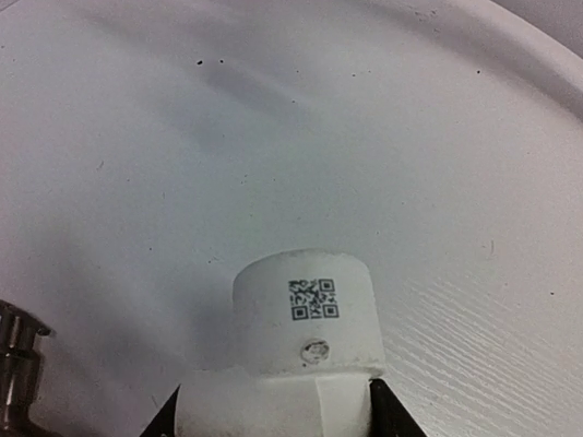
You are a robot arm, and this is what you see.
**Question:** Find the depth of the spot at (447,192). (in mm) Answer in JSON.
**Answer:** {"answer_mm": 221}

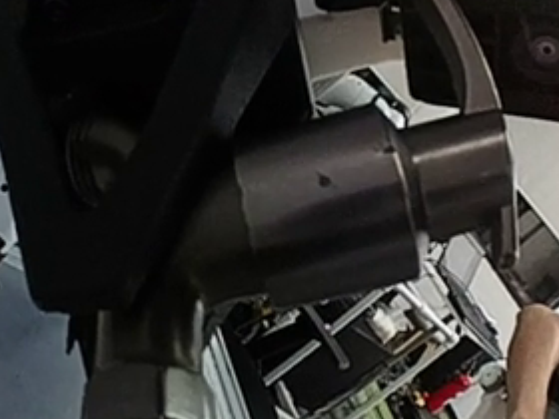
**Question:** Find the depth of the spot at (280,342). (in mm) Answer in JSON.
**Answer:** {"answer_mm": 1946}

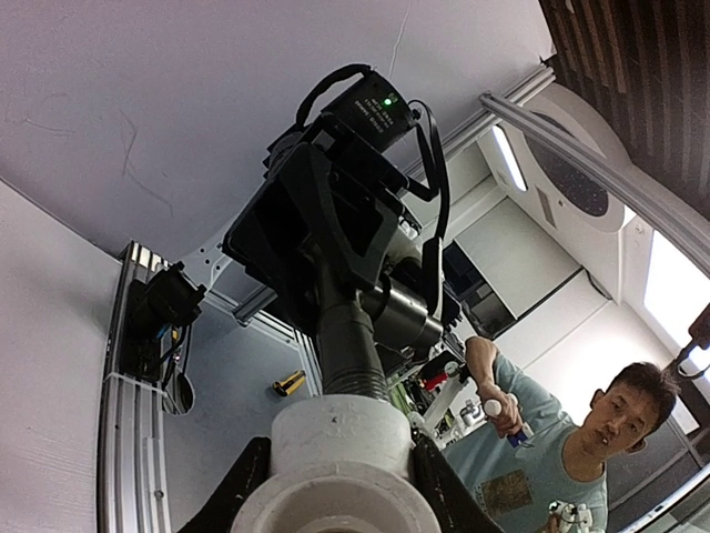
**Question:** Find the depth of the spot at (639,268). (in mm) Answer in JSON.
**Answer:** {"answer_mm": 2973}

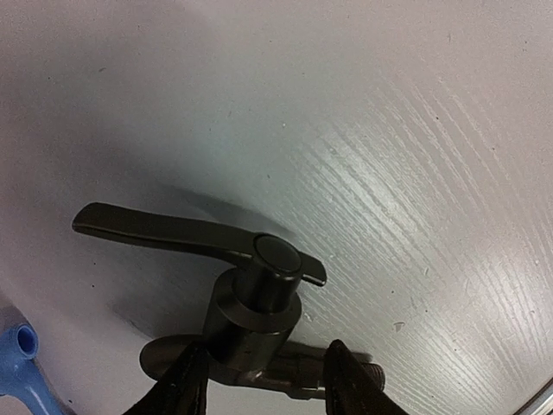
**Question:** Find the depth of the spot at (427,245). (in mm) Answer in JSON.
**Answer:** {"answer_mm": 108}

